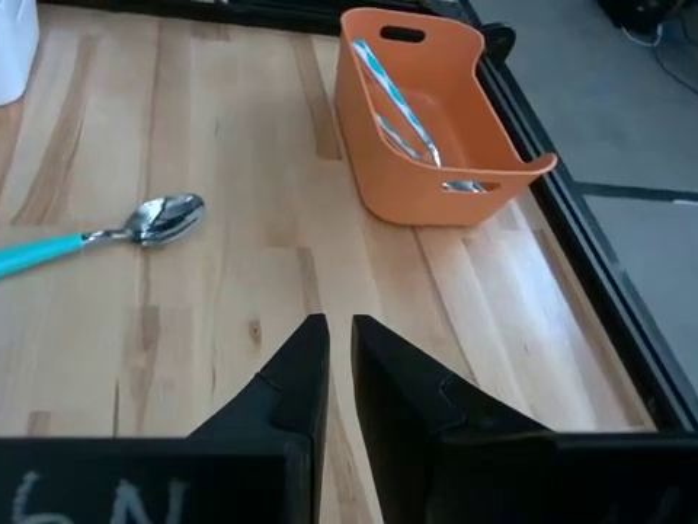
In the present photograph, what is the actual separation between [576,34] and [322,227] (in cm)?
303.7

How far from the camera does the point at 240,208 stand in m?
0.358

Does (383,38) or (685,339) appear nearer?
(383,38)

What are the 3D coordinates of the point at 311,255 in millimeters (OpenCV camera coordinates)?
(-29, -5, 352)

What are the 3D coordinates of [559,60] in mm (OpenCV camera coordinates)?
(1088, -1052, 2553)

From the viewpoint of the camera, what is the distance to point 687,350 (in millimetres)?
1612

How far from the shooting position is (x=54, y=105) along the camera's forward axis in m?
0.366

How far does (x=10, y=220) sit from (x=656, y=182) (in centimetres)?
240.1

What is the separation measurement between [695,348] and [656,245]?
0.426 meters

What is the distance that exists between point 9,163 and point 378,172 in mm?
273

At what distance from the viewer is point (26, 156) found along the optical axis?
33.0 centimetres

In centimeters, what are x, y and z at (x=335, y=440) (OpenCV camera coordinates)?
(-0.9, 10.5, 28.0)

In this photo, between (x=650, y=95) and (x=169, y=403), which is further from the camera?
(x=650, y=95)

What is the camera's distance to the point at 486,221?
425mm

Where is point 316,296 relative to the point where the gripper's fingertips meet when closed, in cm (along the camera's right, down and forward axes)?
(-2.4, 0.6, 22.3)

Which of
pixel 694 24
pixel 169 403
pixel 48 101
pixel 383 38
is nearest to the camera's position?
pixel 169 403

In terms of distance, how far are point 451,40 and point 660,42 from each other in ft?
10.535

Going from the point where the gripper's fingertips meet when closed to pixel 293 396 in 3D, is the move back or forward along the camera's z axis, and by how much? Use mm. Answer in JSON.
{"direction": "back", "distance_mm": 43}

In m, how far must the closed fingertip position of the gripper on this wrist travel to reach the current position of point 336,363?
0.204

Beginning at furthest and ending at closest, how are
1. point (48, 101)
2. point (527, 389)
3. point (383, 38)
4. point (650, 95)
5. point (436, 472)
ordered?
1. point (650, 95)
2. point (383, 38)
3. point (48, 101)
4. point (527, 389)
5. point (436, 472)

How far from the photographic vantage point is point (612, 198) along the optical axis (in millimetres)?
1974

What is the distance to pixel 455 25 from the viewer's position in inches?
17.82

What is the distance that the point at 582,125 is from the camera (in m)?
2.238

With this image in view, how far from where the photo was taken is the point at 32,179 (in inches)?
12.60

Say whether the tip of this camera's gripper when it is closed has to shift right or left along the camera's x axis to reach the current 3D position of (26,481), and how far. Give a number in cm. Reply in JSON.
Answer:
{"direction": "left", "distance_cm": 2.3}

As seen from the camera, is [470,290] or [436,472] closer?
[436,472]

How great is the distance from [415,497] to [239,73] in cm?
45.5
